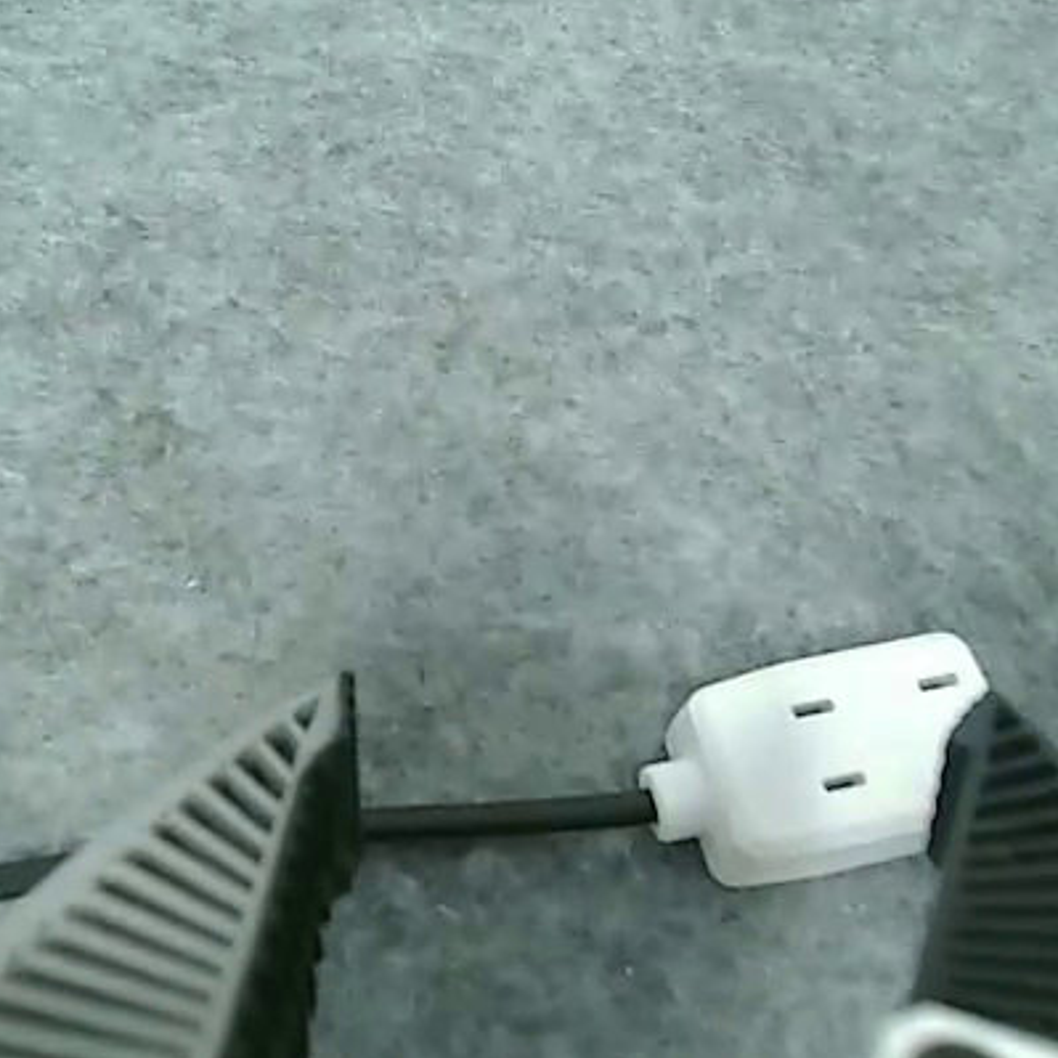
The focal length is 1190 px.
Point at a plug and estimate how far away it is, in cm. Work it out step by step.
Pixel: (802, 772)
Edges: (795, 661), (847, 869)
Apparent span = √((847 - 795)² + (869 - 661)²) = 214 px
Real span ≈ 2.9 cm
Depth = focal length · real span / apparent span = 1190 · 2.9 / 214 = 16.1 cm
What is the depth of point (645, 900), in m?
0.162
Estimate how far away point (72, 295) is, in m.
0.191
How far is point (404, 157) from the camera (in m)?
0.213
